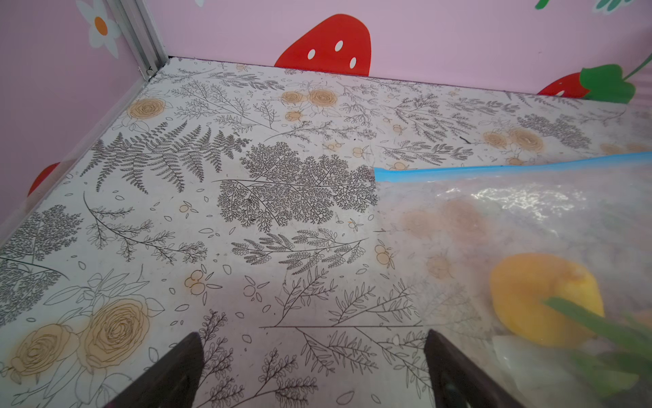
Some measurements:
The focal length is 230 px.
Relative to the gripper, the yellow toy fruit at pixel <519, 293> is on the right.
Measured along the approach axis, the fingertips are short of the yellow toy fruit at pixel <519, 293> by 5 centimetres.
